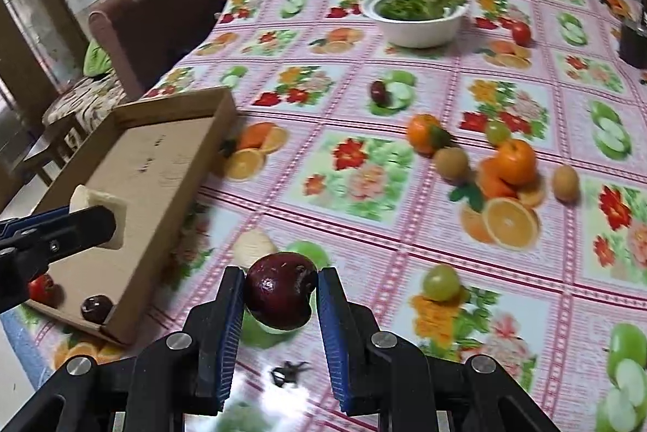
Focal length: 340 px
Working up from the photo's lower edge, would the dark red apple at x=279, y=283 be met sooner than the small red fruit at x=519, y=29?
yes
Swiping on a touchscreen showing this image from the dark red apple straight over to the small red fruit at x=519, y=29, would the swipe go right or left?
right
Is the claim 'the small red fruit at x=519, y=29 is nearer the camera than the dark red apple' true?
no
If both were identical tools, which would look larger to this wrist camera, the dark red apple or the small red fruit at x=519, y=29?
the dark red apple
A scan reads the image's pixels row by row starting from the bottom. Which does it reach first, the small red fruit at x=519, y=29 or the dark red apple?
the dark red apple
Would shoving the small red fruit at x=519, y=29 rightward bring it closer to the middle of the picture?
no
